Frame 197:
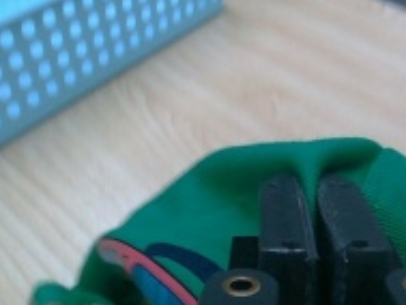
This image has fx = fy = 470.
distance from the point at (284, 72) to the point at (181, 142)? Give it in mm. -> 105 mm
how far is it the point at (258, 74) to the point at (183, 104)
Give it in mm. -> 65 mm
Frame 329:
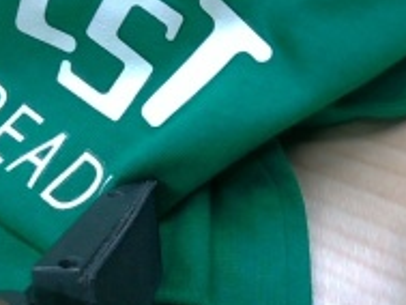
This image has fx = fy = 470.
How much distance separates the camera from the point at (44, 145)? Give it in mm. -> 102 mm
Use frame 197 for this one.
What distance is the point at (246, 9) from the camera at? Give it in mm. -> 433 mm
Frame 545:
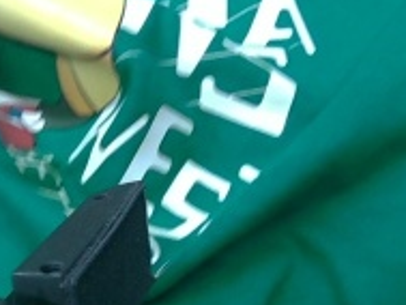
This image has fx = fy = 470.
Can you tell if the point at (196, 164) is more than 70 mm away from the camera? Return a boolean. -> True
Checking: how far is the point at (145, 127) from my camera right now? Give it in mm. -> 141 mm
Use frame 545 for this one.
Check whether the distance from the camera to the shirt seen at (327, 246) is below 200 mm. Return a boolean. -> True
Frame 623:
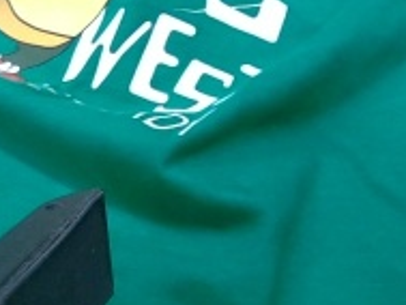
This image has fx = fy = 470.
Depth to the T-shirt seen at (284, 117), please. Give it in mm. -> 144 mm
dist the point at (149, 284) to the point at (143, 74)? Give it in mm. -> 85 mm
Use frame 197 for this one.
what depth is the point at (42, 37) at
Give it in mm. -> 317 mm
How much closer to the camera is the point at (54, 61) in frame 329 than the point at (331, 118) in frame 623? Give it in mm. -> 38 mm
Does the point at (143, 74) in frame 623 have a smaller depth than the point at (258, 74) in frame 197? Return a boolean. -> True
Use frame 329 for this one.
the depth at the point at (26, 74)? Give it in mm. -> 108 mm
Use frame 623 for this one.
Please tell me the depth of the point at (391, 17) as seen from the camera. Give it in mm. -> 167 mm
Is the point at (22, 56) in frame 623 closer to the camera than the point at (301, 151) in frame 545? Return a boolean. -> False
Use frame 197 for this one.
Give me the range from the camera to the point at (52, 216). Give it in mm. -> 290 mm
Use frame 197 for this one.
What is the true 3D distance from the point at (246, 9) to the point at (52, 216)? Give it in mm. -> 256 mm
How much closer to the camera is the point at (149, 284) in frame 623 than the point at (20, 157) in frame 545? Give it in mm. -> 36 mm
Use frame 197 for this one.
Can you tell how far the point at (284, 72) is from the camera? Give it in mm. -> 364 mm
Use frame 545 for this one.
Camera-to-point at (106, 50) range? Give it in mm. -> 157 mm
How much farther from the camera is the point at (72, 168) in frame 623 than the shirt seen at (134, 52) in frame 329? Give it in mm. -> 37 mm
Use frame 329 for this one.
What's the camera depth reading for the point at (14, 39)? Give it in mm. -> 109 mm
